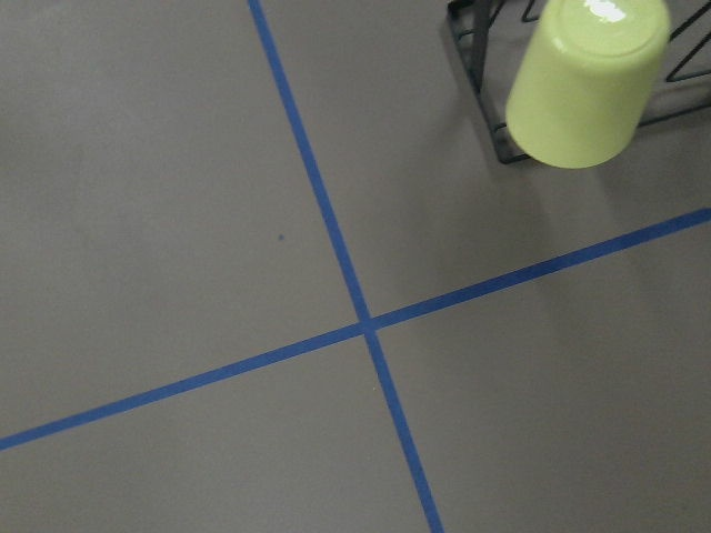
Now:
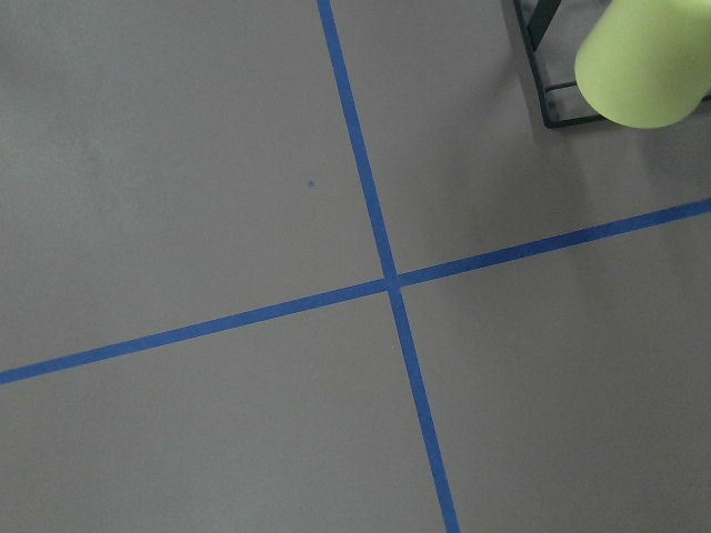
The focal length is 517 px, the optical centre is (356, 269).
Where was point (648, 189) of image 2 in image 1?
[609, 214]
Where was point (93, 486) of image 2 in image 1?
out of view
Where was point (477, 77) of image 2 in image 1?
[430, 121]
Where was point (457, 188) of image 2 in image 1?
[420, 230]
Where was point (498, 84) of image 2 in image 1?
[451, 126]
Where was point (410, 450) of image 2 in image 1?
[398, 487]
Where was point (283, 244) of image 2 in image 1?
[263, 298]
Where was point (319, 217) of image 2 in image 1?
[293, 269]
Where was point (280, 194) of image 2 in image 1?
[256, 252]
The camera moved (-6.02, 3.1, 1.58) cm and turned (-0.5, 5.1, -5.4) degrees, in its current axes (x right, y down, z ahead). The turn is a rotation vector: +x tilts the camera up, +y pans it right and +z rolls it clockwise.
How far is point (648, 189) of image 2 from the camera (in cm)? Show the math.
Match in image 1: (609, 214)
Lens distortion: small
Without the rotation = (609, 214) rotated by (0.5, -5.1, 5.4) degrees = (558, 233)
Parallax in x = 558 - 648 = -90 px
Pixels from centre = 558 - 356 = 202 px
Depth = (focal length * move right - pixels from centre * move ahead) / parallax = (517 * (-6.02) - 202 * 1.58) / (-90) = (-3112.34 - 319.16) / (-90) = -3431.5 / (-90) = 38.1 cm
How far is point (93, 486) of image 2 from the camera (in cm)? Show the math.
Match in image 1: out of view, so can't triangulate
Depth ≈ 41.9 cm
